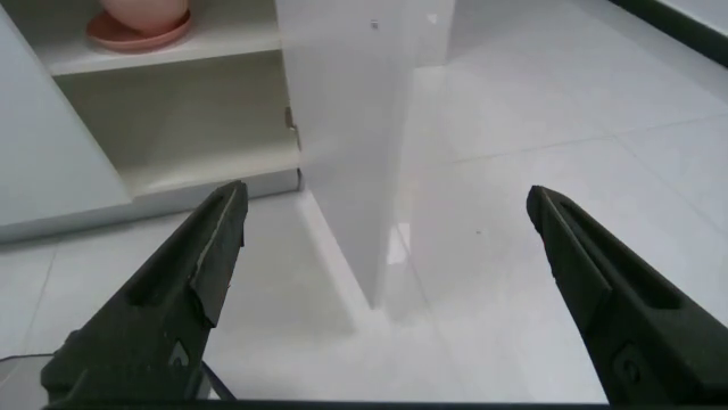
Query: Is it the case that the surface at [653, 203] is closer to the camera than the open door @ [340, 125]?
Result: No.
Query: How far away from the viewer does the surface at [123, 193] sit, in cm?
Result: 76 centimetres.
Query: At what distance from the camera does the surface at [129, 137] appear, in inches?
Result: 34 inches.
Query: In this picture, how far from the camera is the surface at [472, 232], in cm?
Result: 90 centimetres.
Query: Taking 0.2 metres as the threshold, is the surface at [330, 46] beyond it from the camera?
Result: Yes.
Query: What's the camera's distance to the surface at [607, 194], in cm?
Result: 100 centimetres.
